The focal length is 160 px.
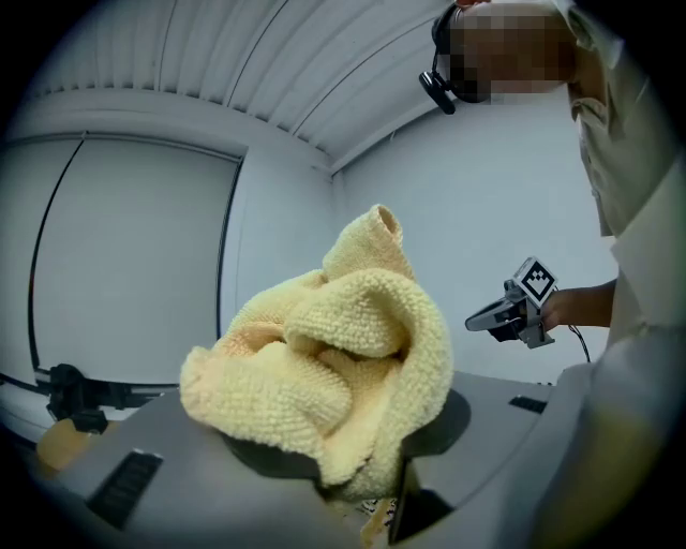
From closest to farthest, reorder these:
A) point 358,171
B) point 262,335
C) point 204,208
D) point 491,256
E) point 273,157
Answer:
1. point 262,335
2. point 491,256
3. point 204,208
4. point 273,157
5. point 358,171

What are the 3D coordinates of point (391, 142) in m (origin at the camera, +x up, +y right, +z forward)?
(1.359, 0.504, 1.349)

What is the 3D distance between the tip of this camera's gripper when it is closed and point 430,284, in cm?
113.1

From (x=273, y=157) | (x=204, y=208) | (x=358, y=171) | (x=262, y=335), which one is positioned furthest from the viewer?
(x=358, y=171)

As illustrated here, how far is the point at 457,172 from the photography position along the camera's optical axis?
940 millimetres

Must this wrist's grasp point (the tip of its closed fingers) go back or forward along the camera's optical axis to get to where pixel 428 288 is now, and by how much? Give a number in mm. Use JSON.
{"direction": "forward", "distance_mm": 960}

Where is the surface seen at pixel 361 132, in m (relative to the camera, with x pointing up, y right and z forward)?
(1.483, 0.200, 1.362)

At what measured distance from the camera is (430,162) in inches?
42.62

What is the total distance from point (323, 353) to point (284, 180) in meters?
1.733

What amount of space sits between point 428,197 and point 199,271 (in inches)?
72.96

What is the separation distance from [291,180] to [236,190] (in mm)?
564

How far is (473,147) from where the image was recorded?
82.9 centimetres

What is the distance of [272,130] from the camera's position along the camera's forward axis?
126.0 centimetres

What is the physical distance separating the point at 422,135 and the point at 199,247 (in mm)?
2128

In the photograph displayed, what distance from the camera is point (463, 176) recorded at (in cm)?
90.8

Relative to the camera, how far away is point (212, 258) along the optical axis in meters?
1.081

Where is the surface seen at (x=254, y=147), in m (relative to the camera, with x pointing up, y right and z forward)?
(1.218, -0.842, 1.199)

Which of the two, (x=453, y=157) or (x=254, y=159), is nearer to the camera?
(x=453, y=157)

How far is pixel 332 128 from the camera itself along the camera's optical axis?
52.95 inches

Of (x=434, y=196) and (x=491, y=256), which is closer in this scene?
(x=491, y=256)

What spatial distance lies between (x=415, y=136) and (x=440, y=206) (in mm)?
797

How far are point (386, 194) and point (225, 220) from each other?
1.443 meters

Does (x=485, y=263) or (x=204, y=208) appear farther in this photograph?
(x=204, y=208)

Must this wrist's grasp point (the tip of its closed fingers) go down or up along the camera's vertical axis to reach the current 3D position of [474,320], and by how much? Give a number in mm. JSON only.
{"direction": "down", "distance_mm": 40}

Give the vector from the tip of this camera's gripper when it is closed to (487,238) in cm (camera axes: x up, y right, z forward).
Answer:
(28.1, 91.1, 70.5)

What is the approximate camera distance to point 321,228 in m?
1.629

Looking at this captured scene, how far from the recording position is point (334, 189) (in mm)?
1792
